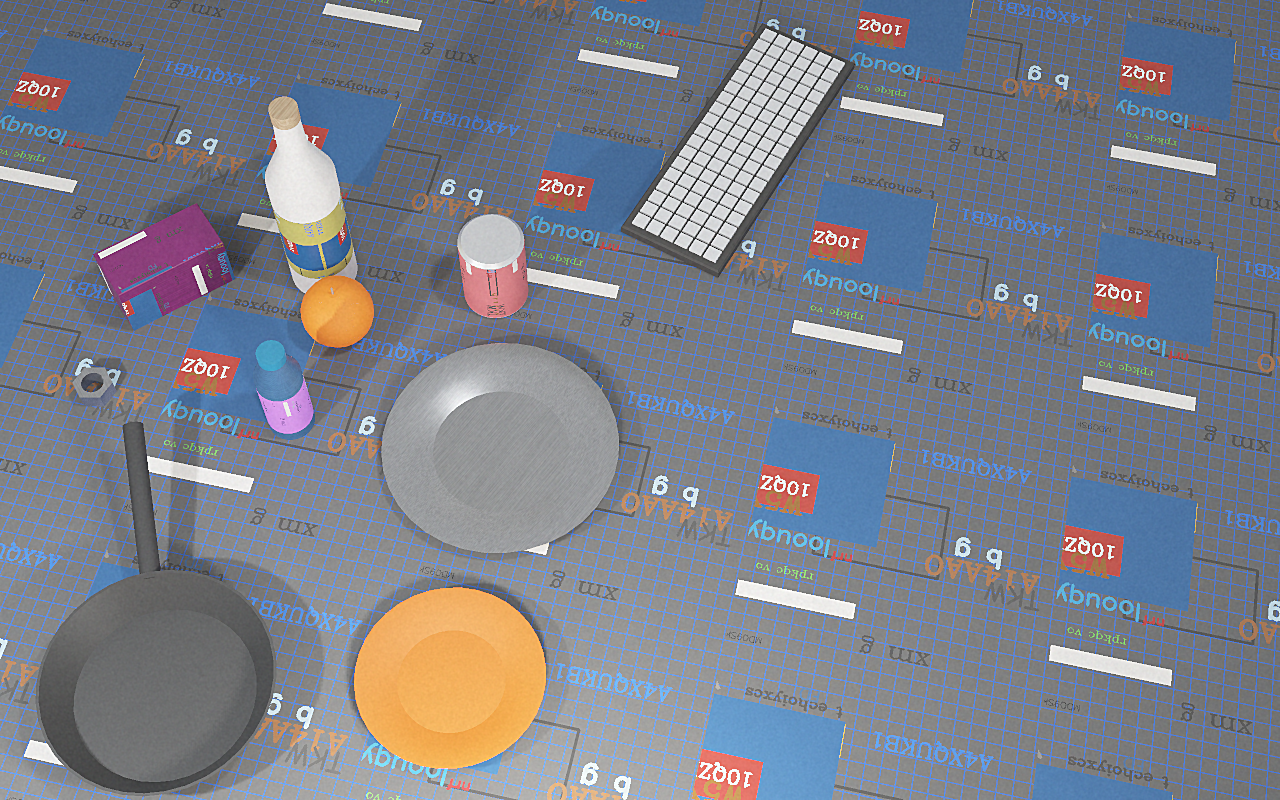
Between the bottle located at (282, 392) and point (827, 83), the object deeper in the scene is point (827, 83).
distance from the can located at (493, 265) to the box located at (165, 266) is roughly 37 cm
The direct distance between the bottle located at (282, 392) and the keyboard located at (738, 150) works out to 63 cm.
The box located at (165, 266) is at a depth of 205 cm.
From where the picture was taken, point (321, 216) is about 199 cm away.
